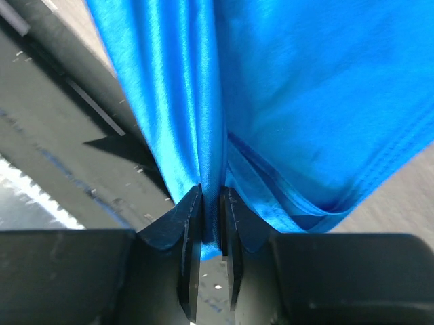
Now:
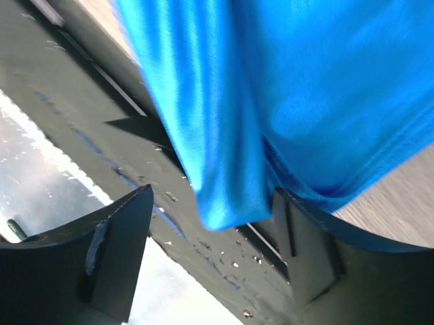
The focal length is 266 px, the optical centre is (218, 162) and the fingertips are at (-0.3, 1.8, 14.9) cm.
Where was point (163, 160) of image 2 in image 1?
[145, 182]
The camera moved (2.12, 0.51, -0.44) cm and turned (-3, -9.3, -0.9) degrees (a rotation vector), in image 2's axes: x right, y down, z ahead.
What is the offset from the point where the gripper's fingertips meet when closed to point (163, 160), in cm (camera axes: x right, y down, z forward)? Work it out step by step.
Match in image 1: (145, 182)
Lens distortion: small
Corrected for the turn = (145, 182) rotated by (3, 9.3, 0.9) degrees = (190, 167)
Shift in x = 190 - 163 = 27 px
Pixels from centre = 190 - 218 = -28 px
Depth = (focal length · move right - pixels from centre · move ahead) / shift = (266 · 2.12 - (-28) · (-0.44)) / 27 = (563.92 - 12.32) / 27 = 551.6 / 27 = 20.4 cm
Right of the camera = (x - centre x) · depth / focal length = (163 - 218) · 20.4 / 266 = -4.2 cm
Down from the camera = (y - centre y) · depth / focal length = (160 - 162) · 20.4 / 266 = -0.2 cm
Offset = (right, down, depth) - fingertips = (-4.2, -0.2, 20.4) - (-0.3, 1.8, 14.9) = (-3.9, -2.0, 5.5) cm
Between the fingers? no
